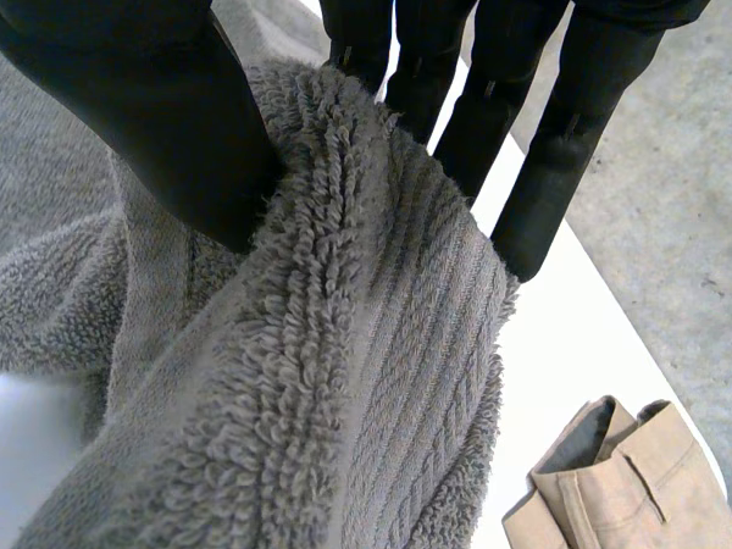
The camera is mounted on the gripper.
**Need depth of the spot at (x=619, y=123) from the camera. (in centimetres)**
60.9 centimetres or so.

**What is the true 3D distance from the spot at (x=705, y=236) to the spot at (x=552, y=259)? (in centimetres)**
Best guess: 19.1 centimetres.

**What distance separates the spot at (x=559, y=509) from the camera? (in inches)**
It's about 12.6 inches away.

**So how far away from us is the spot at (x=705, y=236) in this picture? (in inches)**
Looks like 22.8 inches.

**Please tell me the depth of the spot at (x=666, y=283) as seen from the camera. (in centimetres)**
About 61.8 centimetres.

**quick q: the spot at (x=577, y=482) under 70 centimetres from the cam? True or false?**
True

